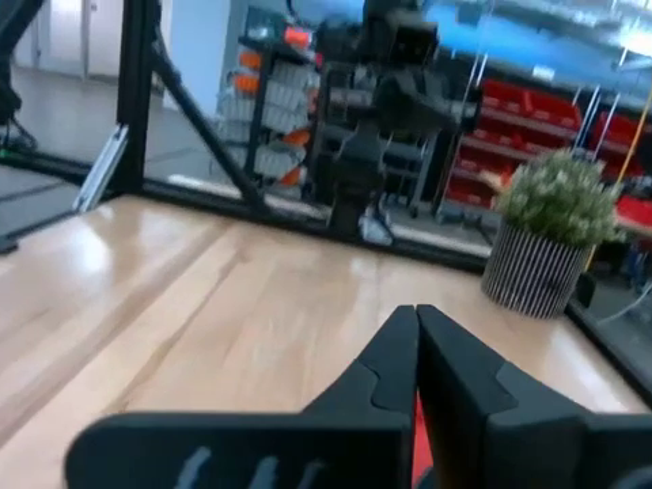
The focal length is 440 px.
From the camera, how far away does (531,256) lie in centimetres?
58.0

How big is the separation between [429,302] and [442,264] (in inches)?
6.34

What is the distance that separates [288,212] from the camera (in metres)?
0.772

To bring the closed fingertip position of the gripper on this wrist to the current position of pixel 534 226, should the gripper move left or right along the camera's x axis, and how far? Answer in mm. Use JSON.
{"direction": "right", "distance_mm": 263}

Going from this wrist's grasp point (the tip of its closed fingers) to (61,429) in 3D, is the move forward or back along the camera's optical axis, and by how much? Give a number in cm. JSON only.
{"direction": "forward", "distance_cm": 18.6}

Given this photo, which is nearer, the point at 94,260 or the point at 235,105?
the point at 94,260

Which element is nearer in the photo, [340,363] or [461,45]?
[340,363]

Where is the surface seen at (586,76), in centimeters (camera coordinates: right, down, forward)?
(264.4, -171.1, 419.2)

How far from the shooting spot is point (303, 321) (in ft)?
1.572

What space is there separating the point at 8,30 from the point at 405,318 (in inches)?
34.84

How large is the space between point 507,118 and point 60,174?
409.1cm

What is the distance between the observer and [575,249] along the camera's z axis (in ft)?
1.846

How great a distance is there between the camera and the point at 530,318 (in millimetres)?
604

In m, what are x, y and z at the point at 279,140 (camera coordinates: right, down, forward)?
(-0.316, -0.720, 3.085)

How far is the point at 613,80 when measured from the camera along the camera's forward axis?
416.2 cm

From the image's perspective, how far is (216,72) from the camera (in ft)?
15.345

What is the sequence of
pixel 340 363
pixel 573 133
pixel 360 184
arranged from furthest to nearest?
pixel 573 133, pixel 360 184, pixel 340 363

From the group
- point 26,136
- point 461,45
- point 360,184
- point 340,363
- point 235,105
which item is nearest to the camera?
point 340,363

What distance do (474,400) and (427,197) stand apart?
4500mm

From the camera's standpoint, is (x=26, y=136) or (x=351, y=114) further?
(x=26, y=136)

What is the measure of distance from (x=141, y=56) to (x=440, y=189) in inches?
157.12

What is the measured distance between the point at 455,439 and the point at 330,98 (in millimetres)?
415

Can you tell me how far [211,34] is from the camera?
460.8 cm

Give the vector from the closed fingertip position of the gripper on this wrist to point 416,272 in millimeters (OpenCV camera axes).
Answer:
(124, 26, 584)

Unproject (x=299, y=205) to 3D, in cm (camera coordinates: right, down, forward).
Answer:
(-4.8, -7.3, 84.1)

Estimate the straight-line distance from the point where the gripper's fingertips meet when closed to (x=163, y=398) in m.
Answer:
0.284

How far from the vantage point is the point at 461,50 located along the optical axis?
4.333m
